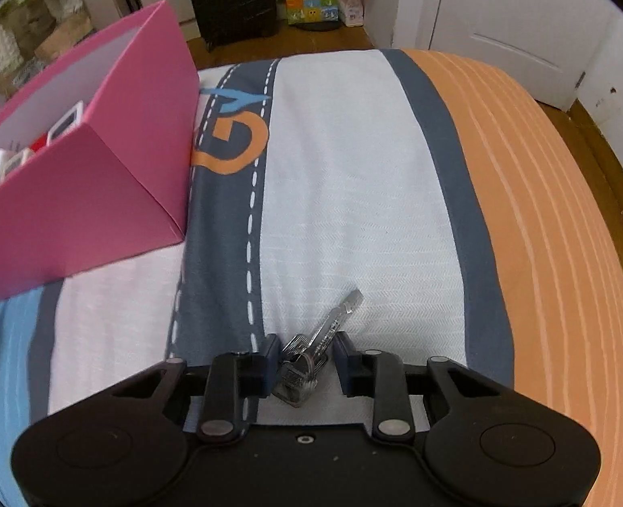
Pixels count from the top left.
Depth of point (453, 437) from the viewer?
4.8 centimeters

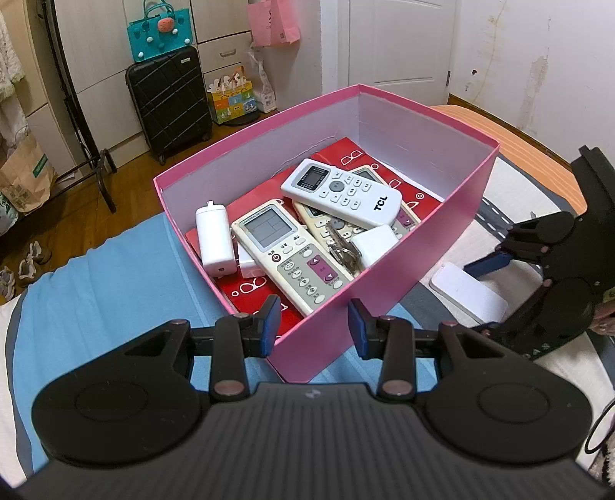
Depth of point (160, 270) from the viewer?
30.7 centimeters

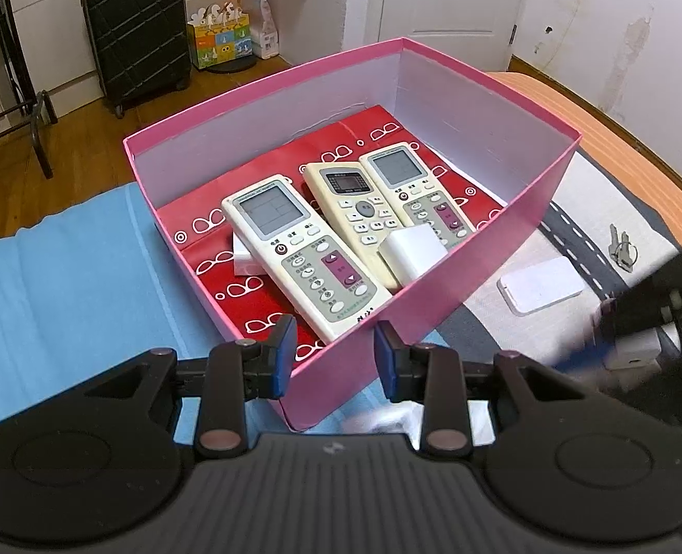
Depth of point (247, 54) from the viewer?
147.1 centimeters

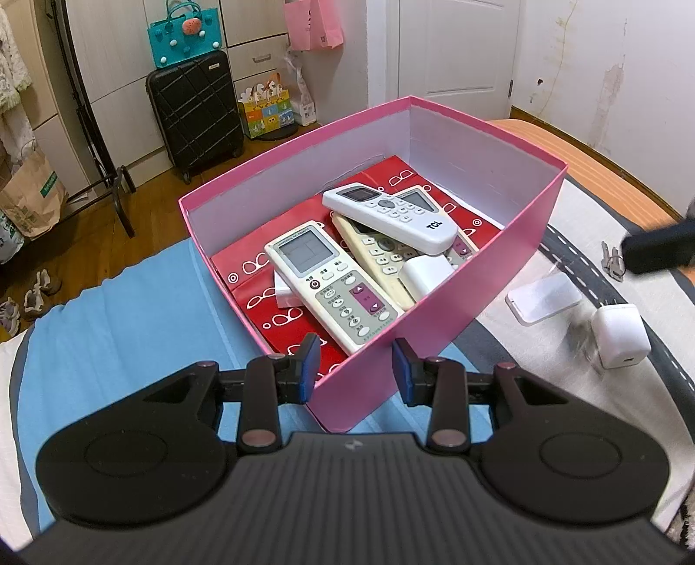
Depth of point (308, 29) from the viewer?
110.6 centimeters

